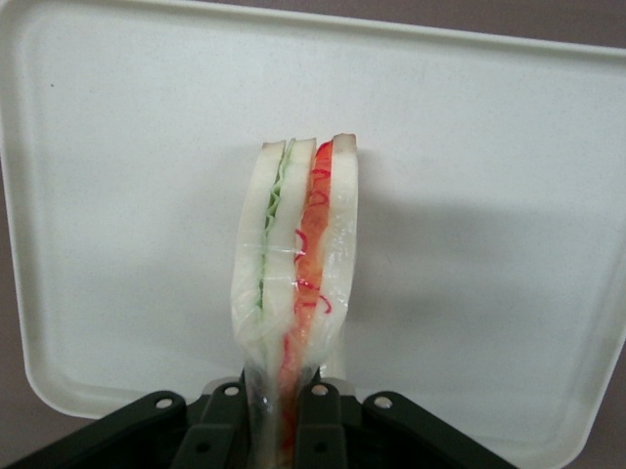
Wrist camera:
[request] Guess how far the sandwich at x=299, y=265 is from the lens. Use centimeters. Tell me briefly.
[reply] It's 14.0 cm away.
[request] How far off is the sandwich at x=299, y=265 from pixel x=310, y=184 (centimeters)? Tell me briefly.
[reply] They're about 4.1 cm apart.
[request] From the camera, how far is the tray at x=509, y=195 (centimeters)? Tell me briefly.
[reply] It's about 21.9 cm away.
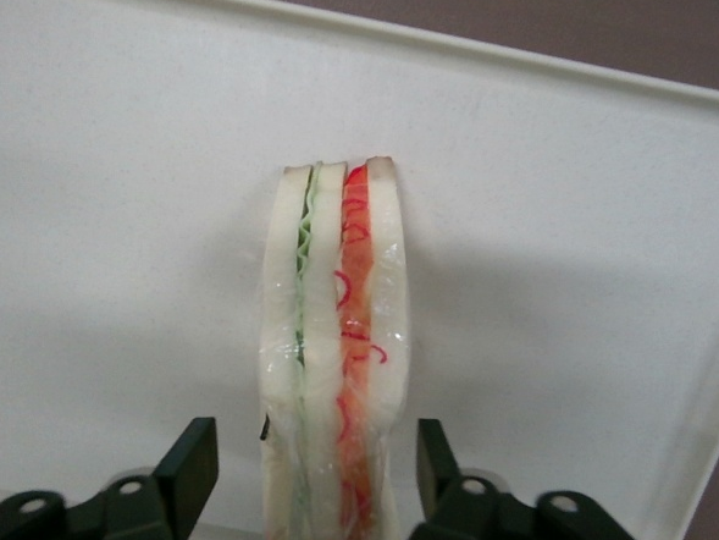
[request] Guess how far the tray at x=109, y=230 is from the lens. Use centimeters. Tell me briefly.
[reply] It's 21.0 cm away.
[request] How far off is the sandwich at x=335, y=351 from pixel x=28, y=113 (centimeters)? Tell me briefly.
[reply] They're about 16.9 cm apart.
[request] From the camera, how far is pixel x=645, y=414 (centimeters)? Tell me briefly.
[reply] It's about 22.6 cm away.
